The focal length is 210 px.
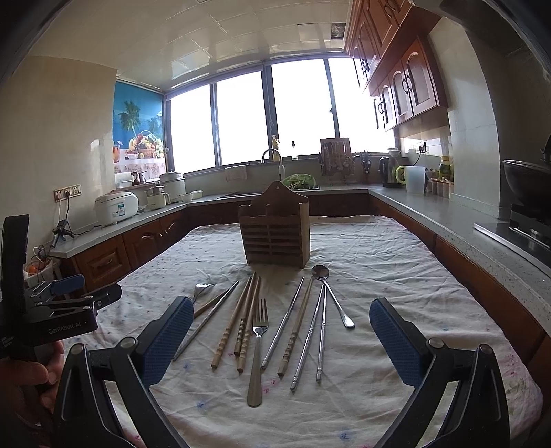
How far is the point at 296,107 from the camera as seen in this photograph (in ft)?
6.341

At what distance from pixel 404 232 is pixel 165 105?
9.573ft

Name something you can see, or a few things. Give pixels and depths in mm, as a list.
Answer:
- metal spoon (321, 272): 409 mm
- wooden slatted utensil holder (274, 234): 456 mm

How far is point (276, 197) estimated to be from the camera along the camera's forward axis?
49.5cm

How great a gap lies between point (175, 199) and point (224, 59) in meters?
1.628

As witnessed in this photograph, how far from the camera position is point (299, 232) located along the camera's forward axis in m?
0.434

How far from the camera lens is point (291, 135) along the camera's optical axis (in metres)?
2.020

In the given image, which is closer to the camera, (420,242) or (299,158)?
(420,242)

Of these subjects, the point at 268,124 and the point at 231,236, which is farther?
the point at 268,124

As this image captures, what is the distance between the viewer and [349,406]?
146 millimetres

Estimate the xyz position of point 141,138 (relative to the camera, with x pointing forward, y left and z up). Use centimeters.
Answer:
(177.7, 152.2, 107.7)

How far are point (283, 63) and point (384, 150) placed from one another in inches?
58.11

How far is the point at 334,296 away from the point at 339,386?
0.174 metres

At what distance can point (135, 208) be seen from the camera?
132.1cm

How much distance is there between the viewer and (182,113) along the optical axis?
2.129m

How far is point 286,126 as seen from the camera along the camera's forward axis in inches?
79.02

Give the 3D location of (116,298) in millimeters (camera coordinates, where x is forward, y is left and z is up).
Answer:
(163, 167, -64)

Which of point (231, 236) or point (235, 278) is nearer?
point (235, 278)
